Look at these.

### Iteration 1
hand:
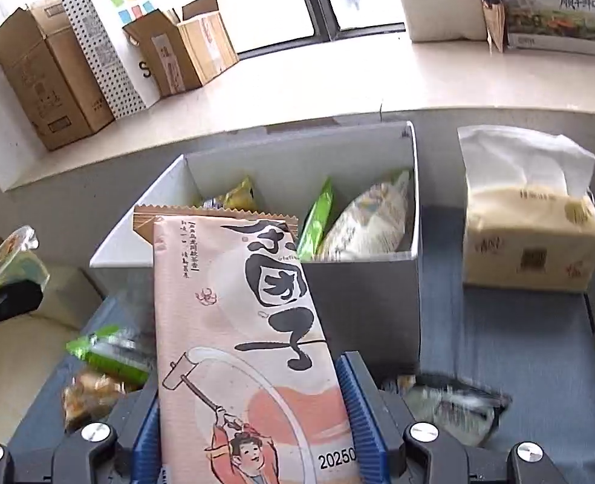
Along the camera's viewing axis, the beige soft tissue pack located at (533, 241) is 26.9 centimetres out.

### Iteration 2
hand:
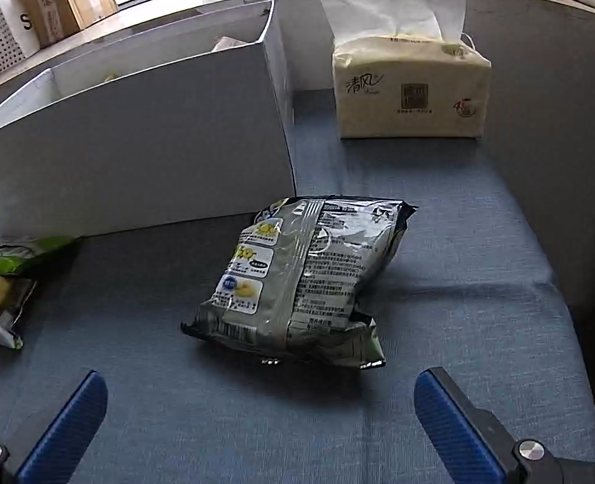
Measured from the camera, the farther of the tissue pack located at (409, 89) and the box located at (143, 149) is the tissue pack.
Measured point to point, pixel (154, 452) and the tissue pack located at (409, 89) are 30.7 centimetres apart.
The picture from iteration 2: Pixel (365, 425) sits 15.1 centimetres from the camera.
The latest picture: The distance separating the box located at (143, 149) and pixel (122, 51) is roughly 22.1 centimetres.
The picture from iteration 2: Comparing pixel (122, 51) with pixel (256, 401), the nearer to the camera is pixel (256, 401).
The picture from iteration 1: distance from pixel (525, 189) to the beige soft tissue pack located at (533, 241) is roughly 4.9 centimetres
